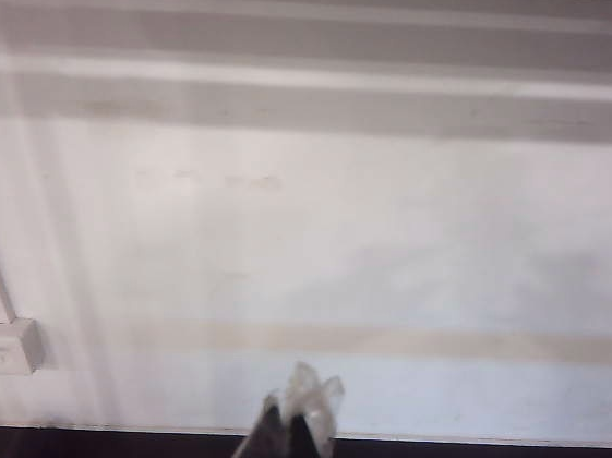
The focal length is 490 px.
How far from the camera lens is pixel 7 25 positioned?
1.324ft

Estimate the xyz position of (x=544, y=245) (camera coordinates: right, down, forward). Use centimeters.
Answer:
(23.7, 1.7, 48.3)

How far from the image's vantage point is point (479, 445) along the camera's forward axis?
2.137 ft

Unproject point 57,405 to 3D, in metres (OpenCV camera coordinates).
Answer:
(-0.308, 0.219, 0.636)

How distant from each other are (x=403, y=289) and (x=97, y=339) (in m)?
0.346

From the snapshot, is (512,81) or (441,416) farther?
(441,416)

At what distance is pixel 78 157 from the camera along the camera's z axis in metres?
0.460

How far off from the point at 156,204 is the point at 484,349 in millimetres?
389

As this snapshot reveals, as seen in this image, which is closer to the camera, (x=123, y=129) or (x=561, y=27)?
(x=561, y=27)

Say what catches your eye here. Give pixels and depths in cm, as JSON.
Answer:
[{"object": "wall socket", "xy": [6, 345], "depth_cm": 54.3}]

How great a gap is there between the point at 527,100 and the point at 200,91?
0.908 ft

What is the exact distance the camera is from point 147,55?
1.346ft

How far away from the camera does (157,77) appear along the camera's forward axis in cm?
41.9

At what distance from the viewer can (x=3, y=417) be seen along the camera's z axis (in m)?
0.652

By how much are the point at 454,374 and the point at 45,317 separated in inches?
18.32

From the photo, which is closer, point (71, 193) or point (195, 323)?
point (71, 193)

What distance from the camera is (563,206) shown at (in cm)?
46.0

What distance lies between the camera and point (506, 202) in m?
0.461
